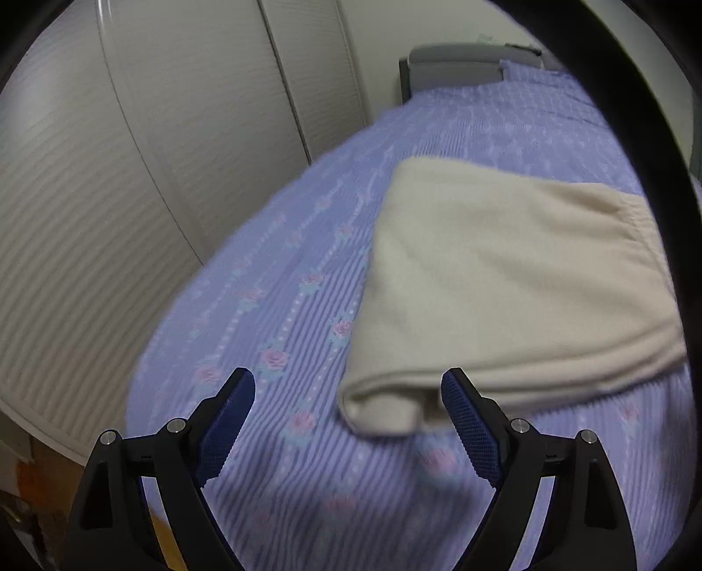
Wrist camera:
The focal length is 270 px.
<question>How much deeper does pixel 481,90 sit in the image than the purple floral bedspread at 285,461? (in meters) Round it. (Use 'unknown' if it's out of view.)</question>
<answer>0.71</answer>
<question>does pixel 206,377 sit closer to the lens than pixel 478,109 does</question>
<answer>Yes</answer>
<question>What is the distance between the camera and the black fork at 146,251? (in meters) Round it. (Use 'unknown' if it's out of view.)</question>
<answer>unknown</answer>
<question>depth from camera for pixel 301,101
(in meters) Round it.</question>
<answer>1.10</answer>
